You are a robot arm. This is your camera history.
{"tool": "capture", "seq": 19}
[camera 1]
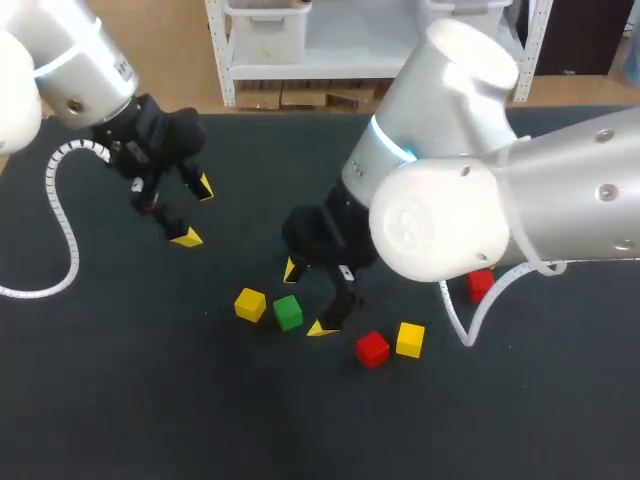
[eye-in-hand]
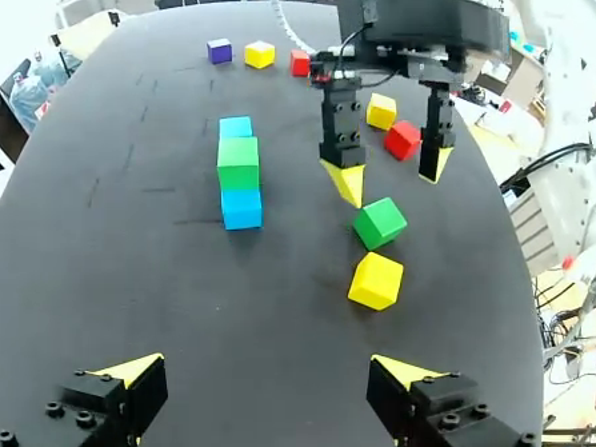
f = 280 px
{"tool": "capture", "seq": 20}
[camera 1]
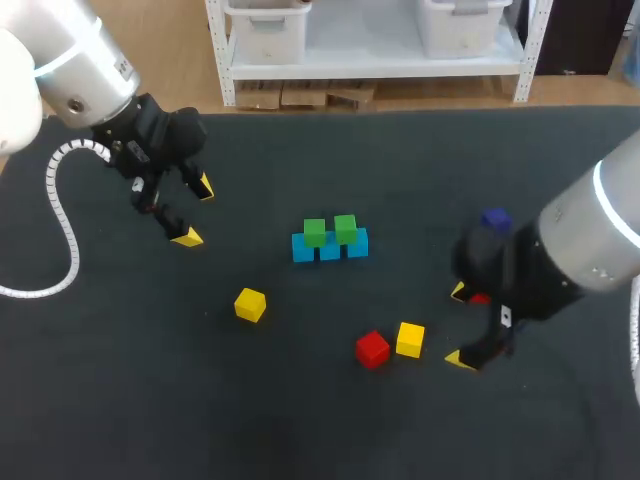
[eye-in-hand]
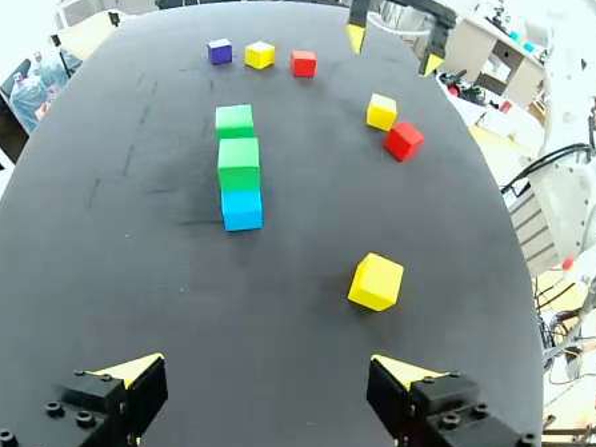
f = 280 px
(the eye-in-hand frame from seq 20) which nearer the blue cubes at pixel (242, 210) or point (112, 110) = blue cubes at pixel (242, 210)
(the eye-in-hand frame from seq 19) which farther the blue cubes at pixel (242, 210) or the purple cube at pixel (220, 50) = purple cube
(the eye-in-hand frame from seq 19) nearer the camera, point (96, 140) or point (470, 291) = point (470, 291)
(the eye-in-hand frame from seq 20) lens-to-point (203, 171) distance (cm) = 26.1
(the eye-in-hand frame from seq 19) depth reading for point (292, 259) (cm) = 22.6
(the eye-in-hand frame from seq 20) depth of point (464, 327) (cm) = 21.4
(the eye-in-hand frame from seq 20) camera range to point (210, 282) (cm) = 20.8
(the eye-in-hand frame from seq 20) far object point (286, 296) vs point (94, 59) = point (94, 59)
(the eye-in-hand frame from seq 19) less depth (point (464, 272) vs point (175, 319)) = point (175, 319)
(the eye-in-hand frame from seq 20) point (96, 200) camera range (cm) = 23.1
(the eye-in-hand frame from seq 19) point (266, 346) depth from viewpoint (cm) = 18.9
